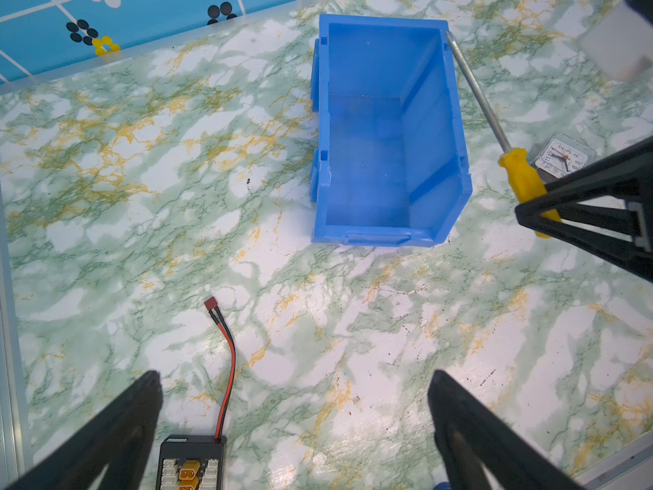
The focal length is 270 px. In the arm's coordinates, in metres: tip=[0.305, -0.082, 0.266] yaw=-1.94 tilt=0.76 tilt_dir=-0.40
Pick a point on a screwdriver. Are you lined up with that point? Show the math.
Screwdriver: at (525, 181)
Spot straight below the gripper: (283, 337)
Error right in the image: about 0.175 m
Error up in the image: about 0.108 m
Image right, in the arm's axes = (cos(yaw), sin(yaw)) = (cos(-1.94), sin(-1.94)) = (-0.361, -0.933)
Image up, in the arm's axes = (-sin(yaw), cos(yaw)) = (0.933, -0.361)
Move = error right * image right + error up * image up = 0.175 * (-0.361, -0.933) + 0.108 * (0.933, -0.361) = (0.038, -0.202) m
Target = tip + move = (0.305, -0.082) + (0.038, -0.202) = (0.343, -0.284) m
Length of the move = sqrt(0.038^2 + (-0.202)^2) = 0.206 m
Lined up (within 0.02 m)? 0.206 >= 0.02, so no
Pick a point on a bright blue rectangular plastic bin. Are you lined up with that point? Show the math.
Bright blue rectangular plastic bin: at (392, 182)
Spot straight below the gripper: (283, 337)
Error right in the image: about 0.154 m
Error up in the image: about 0.193 m
Image right, in the arm's axes = (cos(yaw), sin(yaw)) = (cos(-1.94), sin(-1.94)) = (-0.361, -0.933)
Image up, in the arm's axes = (-sin(yaw), cos(yaw)) = (0.933, -0.361)
Move = error right * image right + error up * image up = 0.154 * (-0.361, -0.933) + 0.193 * (0.933, -0.361) = (0.124, -0.213) m
Target = tip + move = (0.305, -0.082) + (0.124, -0.213) = (0.429, -0.295) m
Length of the move = sqrt(0.124^2 + (-0.213)^2) = 0.246 m
Lined up (within 0.02 m)? 0.246 >= 0.02, so no
